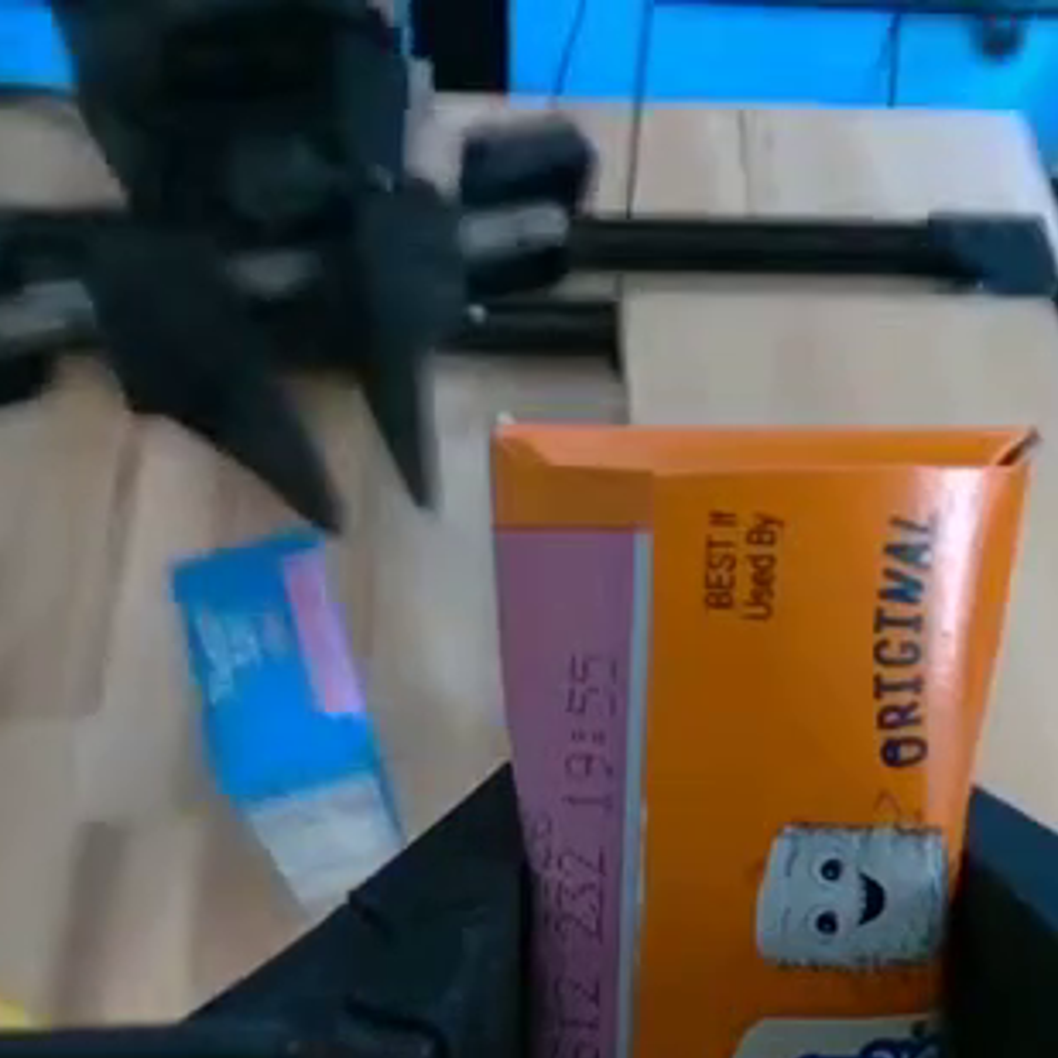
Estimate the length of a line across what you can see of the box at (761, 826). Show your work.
True size ≈ 3.1 cm
Opposite edges: (525, 826), (963, 826)
Apparent size = 963 - 525 = 438 px
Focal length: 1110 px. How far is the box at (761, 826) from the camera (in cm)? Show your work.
Depth = focal length * true size / apparent size = 1110 * 3.1 / 438 = 7.9 cm
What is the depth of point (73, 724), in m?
0.418
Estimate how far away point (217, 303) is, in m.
0.274
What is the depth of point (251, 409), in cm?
26.8
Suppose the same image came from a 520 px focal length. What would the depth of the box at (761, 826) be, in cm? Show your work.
Depth = focal length * true size / apparent size = 520 * 3.1 / 438 = 3.7 cm
